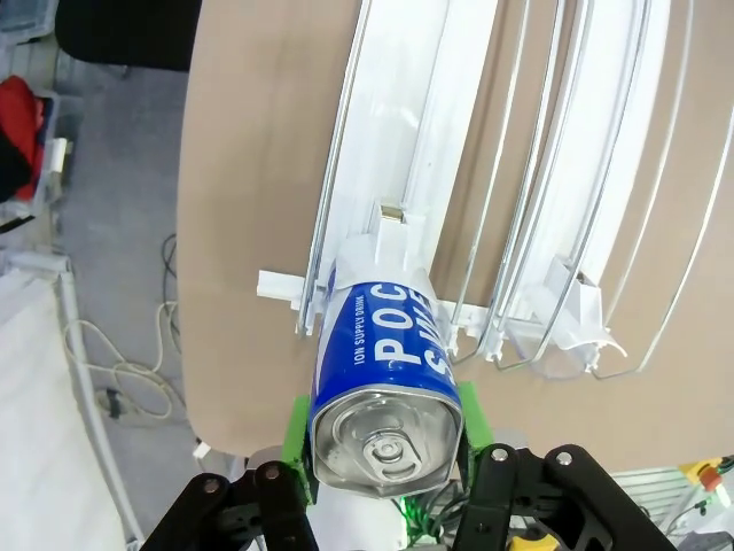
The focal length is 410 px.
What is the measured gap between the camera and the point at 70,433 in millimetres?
1347

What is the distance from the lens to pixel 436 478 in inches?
5.07

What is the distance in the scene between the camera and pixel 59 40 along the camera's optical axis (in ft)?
1.796

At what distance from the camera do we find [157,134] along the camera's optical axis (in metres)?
1.055

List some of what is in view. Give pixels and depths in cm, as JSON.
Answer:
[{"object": "dispenser", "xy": [440, 158], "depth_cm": 21.9}]

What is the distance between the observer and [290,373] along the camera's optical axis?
0.286 m

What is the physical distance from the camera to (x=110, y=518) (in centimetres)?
163.3

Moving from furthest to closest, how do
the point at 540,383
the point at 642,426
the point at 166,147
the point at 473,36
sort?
the point at 166,147 > the point at 642,426 > the point at 540,383 > the point at 473,36

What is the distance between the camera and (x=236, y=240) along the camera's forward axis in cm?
24.1

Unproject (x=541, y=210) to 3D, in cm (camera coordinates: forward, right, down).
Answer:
(23.3, 10.0, -5.2)

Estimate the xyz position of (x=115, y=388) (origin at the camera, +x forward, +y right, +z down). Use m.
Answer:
(1.430, -1.057, 0.372)

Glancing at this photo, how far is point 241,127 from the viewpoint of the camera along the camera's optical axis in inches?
8.36

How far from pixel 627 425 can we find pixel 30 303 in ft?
5.310

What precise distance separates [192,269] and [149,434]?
166.7 centimetres

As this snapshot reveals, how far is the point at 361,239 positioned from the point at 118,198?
4.108 ft

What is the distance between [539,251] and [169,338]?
1383 millimetres

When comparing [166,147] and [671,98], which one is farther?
[166,147]

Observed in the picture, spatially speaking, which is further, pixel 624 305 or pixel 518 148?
pixel 624 305
